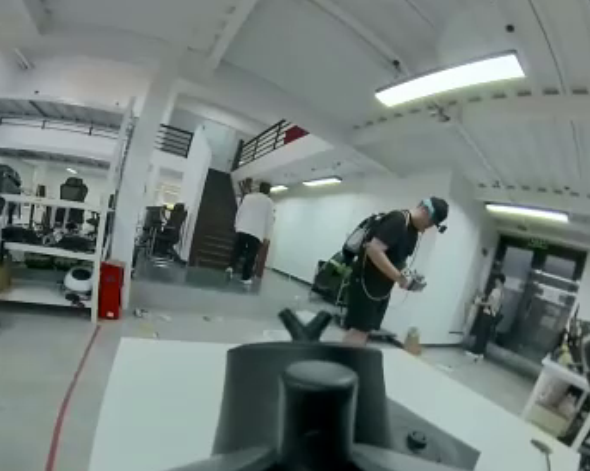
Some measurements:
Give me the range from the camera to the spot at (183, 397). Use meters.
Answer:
0.29m
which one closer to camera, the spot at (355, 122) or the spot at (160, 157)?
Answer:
The spot at (355, 122)
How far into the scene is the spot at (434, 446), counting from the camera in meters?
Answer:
0.24m
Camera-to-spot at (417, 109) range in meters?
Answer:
2.73m
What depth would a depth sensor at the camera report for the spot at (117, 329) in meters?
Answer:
1.91m
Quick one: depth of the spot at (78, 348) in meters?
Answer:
1.46m
